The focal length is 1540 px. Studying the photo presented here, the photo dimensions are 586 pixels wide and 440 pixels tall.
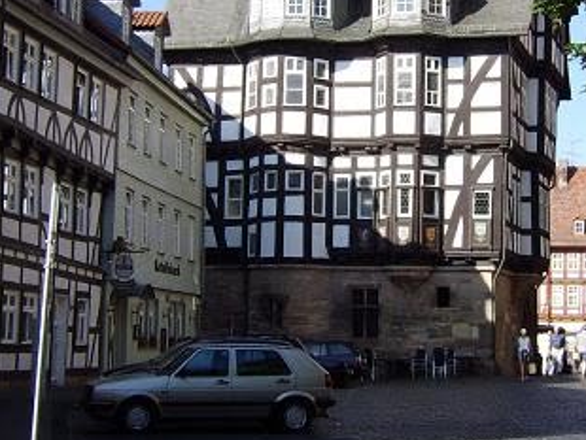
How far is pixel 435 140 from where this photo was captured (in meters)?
51.6

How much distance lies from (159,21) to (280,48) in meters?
6.19

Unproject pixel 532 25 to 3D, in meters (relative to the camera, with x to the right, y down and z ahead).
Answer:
(8.49, -6.91, 54.27)

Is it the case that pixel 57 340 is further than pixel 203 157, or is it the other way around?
pixel 203 157

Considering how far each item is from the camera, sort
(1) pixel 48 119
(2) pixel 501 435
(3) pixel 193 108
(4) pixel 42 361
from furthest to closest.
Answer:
(3) pixel 193 108
(1) pixel 48 119
(2) pixel 501 435
(4) pixel 42 361

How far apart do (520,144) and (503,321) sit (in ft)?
20.2

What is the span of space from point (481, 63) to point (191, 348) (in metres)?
30.3

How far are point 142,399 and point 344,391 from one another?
16.8m

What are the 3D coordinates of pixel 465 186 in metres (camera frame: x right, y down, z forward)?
(5.78, -1.13, 51.46)

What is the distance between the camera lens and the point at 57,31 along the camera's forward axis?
35.8m

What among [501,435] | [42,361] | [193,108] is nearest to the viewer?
[42,361]

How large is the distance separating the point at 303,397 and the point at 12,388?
1275cm

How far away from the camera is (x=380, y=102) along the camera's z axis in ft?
173

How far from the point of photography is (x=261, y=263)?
53.4 m

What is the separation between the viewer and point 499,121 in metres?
51.3

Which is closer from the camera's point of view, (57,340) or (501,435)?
(501,435)

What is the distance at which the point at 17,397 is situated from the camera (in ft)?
104

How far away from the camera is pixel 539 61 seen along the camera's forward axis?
55.5 m

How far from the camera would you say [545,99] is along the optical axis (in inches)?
2217

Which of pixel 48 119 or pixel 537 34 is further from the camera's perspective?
pixel 537 34

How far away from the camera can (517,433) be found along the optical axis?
76.2 ft

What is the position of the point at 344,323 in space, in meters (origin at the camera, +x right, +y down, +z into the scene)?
(1.76, 3.51, 52.39)

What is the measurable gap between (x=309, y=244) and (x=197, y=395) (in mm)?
30191
